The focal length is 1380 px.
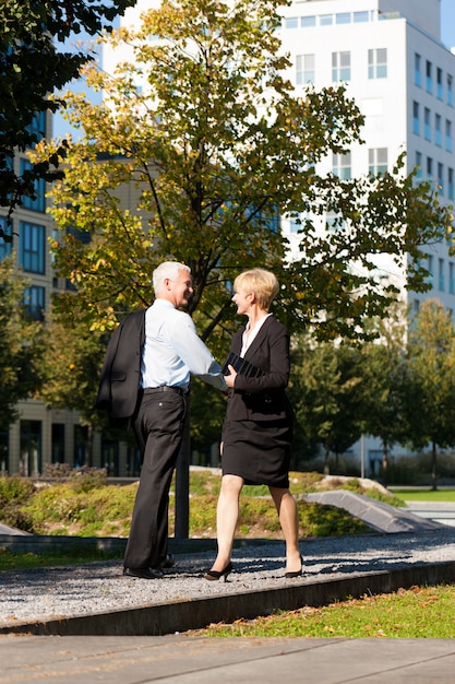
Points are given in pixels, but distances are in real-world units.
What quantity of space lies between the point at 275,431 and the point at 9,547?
6.14 meters

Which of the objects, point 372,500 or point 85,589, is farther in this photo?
point 372,500

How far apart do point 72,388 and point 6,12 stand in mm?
49855

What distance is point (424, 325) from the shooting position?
7256cm

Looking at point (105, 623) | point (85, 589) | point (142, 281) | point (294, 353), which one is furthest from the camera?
point (294, 353)

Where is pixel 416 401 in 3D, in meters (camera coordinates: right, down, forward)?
(9.06, 2.85, 66.25)

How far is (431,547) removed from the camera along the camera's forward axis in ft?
45.0

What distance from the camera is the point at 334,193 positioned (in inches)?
782

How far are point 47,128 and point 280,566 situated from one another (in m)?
70.2

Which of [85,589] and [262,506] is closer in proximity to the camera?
[85,589]

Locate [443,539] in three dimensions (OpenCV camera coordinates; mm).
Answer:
(2441, 2226, 15602)

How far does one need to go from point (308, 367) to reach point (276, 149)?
43838mm

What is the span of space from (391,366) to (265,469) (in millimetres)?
58556

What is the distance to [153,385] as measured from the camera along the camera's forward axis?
9.15 metres

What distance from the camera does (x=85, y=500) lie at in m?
22.3

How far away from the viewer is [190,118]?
60.7 ft

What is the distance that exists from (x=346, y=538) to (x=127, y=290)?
4.79 m

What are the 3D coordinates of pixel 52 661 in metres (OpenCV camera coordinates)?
(-0.68, 1.24, 5.35)

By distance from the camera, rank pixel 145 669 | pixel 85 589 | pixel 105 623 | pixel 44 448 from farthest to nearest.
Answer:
pixel 44 448, pixel 85 589, pixel 105 623, pixel 145 669

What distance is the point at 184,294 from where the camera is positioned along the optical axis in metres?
9.38

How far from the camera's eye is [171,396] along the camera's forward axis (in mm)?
9102

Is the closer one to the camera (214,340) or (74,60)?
(74,60)

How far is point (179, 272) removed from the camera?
9.28 m
